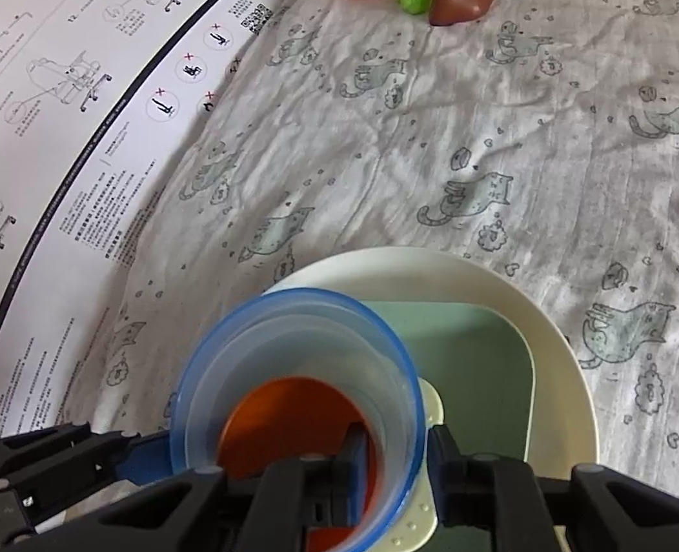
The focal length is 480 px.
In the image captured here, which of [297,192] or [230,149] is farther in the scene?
[230,149]

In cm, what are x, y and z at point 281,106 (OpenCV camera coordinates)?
(-4.5, -12.6, 33.9)

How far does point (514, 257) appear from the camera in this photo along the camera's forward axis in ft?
0.68

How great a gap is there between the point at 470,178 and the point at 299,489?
19.9 centimetres

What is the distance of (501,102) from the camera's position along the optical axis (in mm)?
254

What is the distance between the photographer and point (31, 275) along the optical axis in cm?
34.4

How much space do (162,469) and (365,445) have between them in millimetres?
85

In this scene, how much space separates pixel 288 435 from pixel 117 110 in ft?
1.19

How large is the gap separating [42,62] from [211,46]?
0.17m

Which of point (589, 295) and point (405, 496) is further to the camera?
point (589, 295)

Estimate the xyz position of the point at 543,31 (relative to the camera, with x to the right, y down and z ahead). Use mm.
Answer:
(129, -167, 269)

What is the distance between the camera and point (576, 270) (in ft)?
0.63

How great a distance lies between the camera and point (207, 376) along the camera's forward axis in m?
0.16

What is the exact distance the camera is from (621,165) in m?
0.21

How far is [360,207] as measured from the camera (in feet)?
0.85

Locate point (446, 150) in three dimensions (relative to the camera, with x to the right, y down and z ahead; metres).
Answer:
(0.057, -0.069, 0.253)

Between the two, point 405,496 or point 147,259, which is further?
point 147,259

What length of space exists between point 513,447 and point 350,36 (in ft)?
1.05

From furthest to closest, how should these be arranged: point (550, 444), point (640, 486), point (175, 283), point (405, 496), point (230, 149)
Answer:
1. point (230, 149)
2. point (175, 283)
3. point (550, 444)
4. point (405, 496)
5. point (640, 486)

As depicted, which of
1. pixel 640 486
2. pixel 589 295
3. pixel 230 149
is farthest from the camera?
pixel 230 149

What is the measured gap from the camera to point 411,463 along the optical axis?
0.425 feet

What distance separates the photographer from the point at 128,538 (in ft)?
0.20

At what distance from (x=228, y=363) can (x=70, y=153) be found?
314mm
